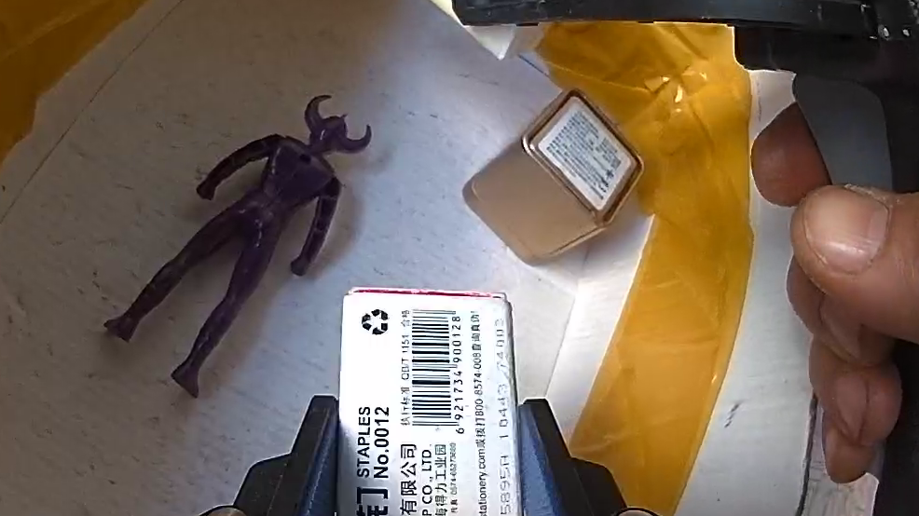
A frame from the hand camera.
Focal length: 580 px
the gold tin at [555, 180] actual length: 7 centimetres
true width of the gold tin at [555, 180]: 5 centimetres
camera range to the gold tin at [555, 180]: 20 centimetres
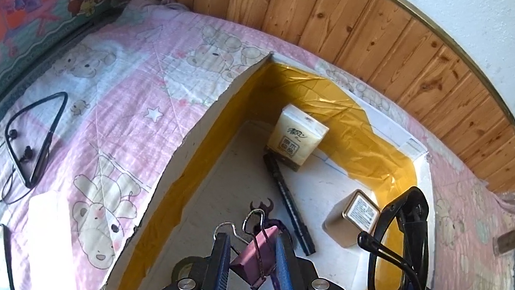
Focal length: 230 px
true width of the tissue pack at [297, 138]: 5 centimetres
camera range to the tissue pack at [297, 138]: 26 centimetres
